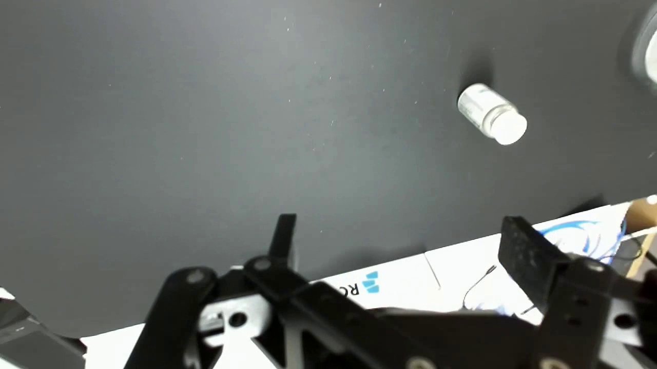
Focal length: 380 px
What's the actual width across the bottle?
Answer: 0.051 m
Give me the depth of the bottle.
Answer: 0.511 m
